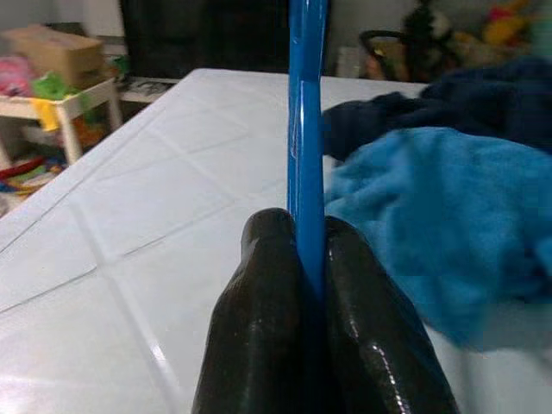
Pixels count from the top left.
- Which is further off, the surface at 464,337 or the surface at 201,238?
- the surface at 201,238
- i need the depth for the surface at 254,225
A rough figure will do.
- 3 in
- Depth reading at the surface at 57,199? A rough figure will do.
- 11 in
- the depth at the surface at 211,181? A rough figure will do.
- 13 in
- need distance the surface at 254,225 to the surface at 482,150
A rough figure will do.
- 7 in
